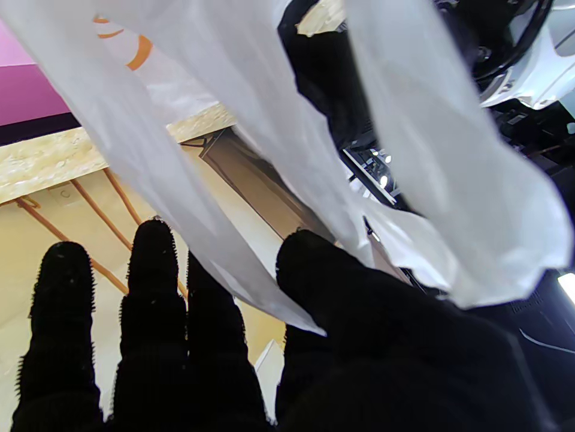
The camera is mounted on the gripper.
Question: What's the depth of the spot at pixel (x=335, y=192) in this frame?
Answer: Around 3.8 inches.

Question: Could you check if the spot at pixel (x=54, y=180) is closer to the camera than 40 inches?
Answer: Yep.

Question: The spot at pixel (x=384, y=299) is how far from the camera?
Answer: Around 2.7 inches.

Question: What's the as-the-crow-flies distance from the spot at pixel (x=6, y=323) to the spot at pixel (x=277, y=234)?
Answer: Somewhere around 20.4 inches.

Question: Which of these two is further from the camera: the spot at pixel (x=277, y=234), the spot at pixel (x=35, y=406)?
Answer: the spot at pixel (x=277, y=234)

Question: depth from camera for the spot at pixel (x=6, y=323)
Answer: I'd estimate 13.5 inches.

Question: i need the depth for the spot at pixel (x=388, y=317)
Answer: Looks like 2.6 inches.

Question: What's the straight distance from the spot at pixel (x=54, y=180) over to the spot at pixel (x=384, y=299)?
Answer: That's roughly 21.3 inches.

